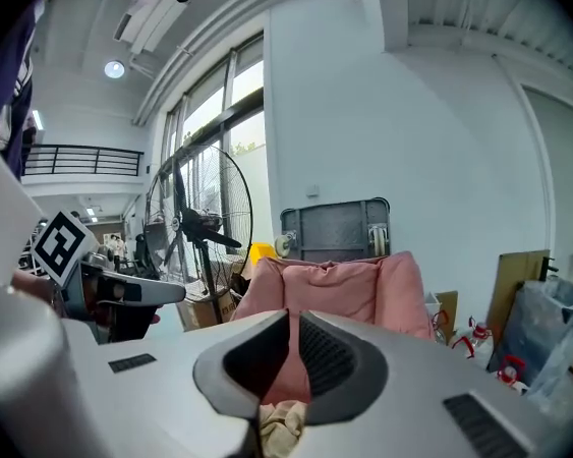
The estimated depth of point (255,287) from the camera is 59.4 centimeters.
The depth of point (388,320) is 36.6 centimeters.
The camera is separated from point (270,108) by 127.4 centimeters.
In this photo, of point (311,239) and point (258,116), the one closer to the camera is point (311,239).
